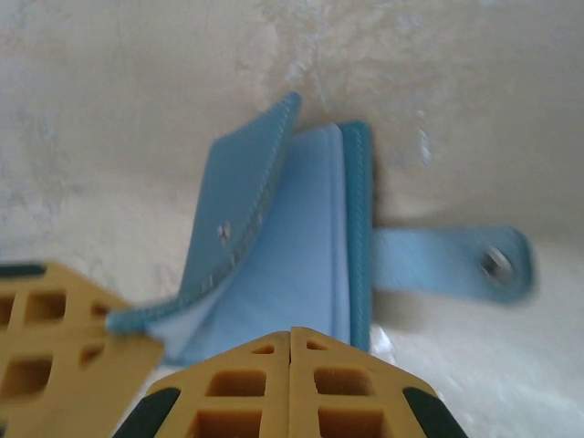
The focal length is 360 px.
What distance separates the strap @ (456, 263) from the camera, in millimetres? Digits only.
112

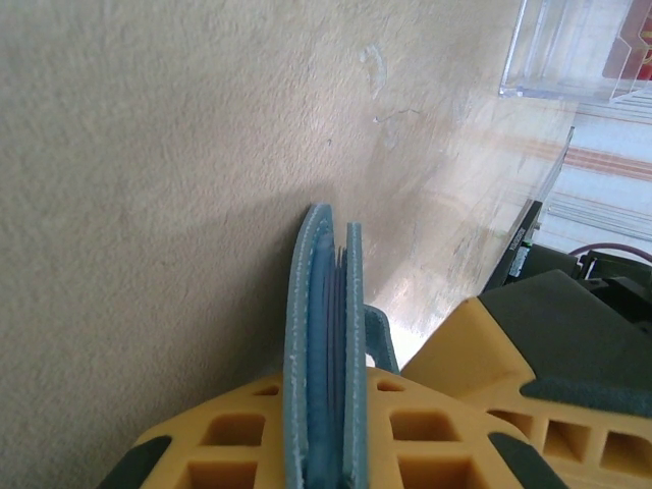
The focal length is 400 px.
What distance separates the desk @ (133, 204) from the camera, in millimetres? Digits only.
57

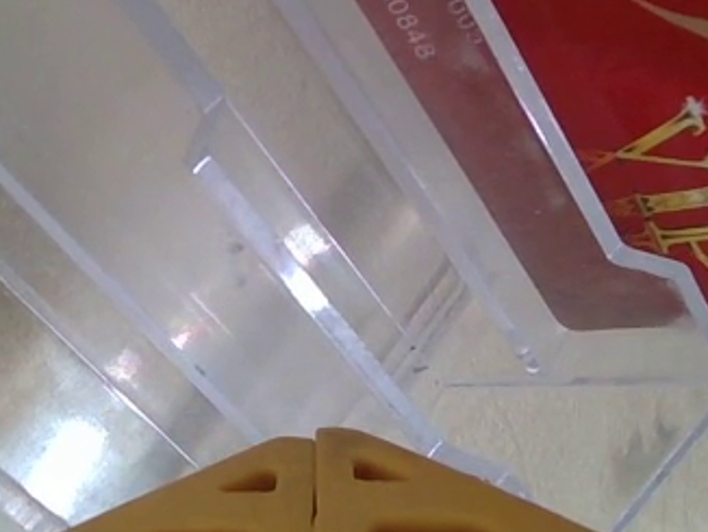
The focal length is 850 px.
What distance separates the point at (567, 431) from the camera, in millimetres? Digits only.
195

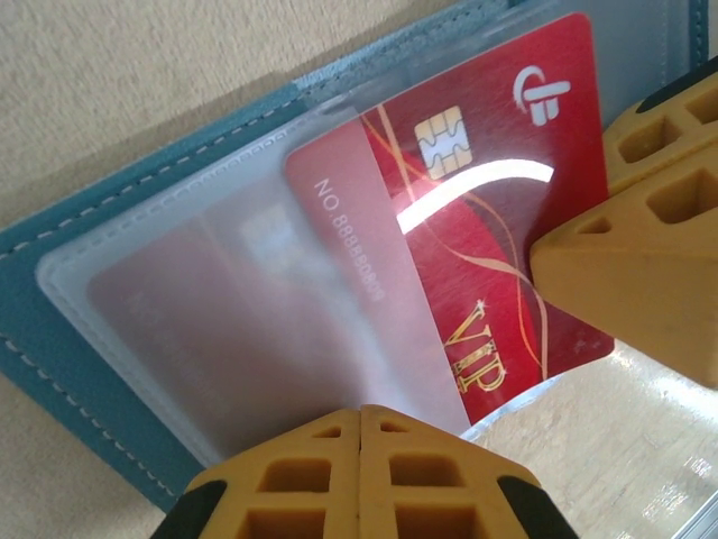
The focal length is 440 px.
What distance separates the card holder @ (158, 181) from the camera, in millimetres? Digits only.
65

